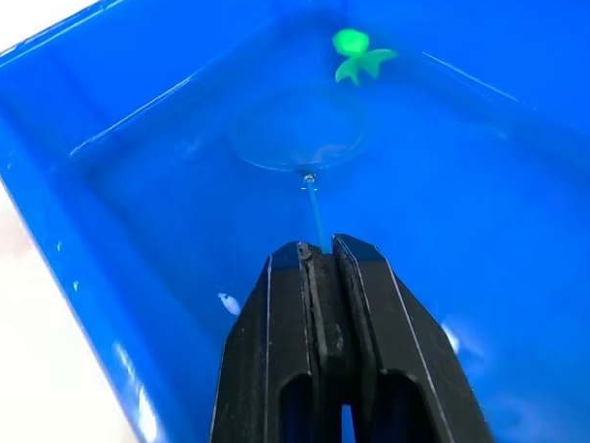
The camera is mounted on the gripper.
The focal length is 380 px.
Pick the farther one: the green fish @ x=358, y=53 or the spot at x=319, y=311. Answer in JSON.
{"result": "green fish @ x=358, y=53"}
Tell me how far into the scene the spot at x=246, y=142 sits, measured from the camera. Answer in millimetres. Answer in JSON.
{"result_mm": 179}
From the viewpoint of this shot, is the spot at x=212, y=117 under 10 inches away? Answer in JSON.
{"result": true}
